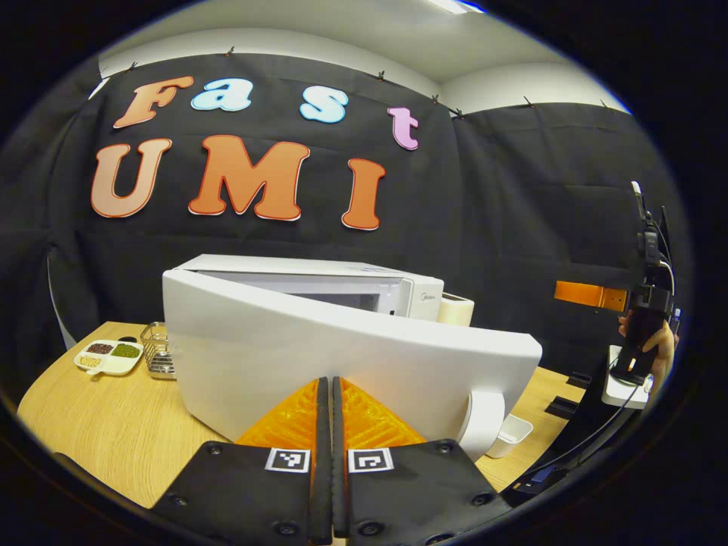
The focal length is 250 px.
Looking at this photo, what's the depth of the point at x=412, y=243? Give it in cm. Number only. 106.0
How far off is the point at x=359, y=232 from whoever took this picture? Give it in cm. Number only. 91.6
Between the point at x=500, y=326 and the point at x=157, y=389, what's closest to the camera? point at x=157, y=389
